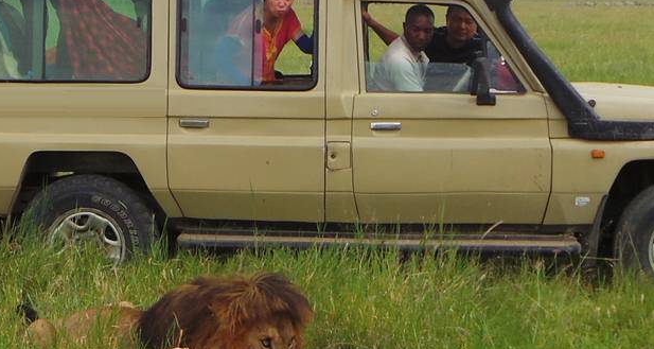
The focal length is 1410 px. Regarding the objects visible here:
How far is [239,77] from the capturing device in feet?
22.4

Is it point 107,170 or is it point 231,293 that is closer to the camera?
point 231,293

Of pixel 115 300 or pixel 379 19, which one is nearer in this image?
pixel 115 300

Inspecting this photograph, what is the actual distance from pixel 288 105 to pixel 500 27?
110 centimetres

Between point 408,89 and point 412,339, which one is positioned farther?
point 408,89

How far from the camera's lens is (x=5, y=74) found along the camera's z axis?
22.4ft

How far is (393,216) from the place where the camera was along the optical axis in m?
6.89

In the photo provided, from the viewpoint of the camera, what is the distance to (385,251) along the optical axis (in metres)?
6.56

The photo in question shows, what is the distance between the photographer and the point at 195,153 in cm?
679

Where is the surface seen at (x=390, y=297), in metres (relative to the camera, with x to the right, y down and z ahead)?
(0.26, 0.50, 5.83)

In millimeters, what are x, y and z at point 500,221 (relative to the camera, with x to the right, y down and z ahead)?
(845, 226, 6896)

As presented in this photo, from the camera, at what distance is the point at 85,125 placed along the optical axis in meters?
6.82

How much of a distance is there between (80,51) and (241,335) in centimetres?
236

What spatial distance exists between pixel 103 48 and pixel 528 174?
2.14m

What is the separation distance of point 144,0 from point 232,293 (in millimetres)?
2229

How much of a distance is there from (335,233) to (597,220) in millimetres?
1270

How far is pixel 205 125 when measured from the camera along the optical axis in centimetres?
680

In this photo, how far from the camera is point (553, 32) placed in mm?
35616

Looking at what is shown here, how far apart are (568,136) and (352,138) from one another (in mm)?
1039

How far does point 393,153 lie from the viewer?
22.2 feet

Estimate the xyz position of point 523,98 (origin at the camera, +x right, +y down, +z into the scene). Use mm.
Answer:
(942, -367, 6804)
